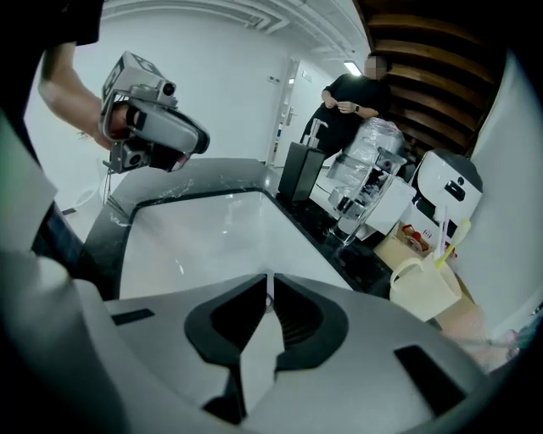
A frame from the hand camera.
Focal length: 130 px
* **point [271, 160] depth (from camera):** 243 centimetres
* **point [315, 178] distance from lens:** 29 centimetres
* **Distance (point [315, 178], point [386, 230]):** 73 centimetres
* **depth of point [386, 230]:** 63 centimetres
